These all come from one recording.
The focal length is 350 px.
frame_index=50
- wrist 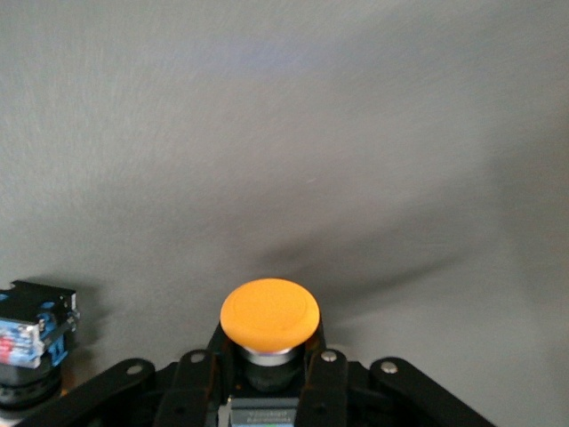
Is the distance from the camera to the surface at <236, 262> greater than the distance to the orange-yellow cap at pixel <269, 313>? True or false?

true

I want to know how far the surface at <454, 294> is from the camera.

Depth: 0.173 m.

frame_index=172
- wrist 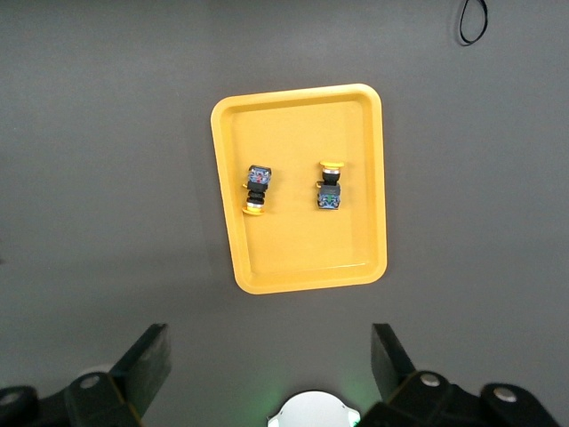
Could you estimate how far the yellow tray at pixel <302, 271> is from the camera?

Estimated at 0.623 m.

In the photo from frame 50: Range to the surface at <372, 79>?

I'd say 0.138 m.

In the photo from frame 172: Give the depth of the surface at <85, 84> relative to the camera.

Somewhere near 0.544 m.

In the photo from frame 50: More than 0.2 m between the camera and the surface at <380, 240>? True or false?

false

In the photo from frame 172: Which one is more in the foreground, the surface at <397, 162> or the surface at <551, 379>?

The surface at <397, 162> is in front.

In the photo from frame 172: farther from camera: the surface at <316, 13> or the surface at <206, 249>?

The surface at <206, 249> is deeper.

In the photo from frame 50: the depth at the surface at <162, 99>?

0.143 m, roughly.

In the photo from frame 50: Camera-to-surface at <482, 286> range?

Estimated at 0.171 m.

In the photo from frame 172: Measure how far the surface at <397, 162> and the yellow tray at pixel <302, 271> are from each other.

Roughly 0.252 m.

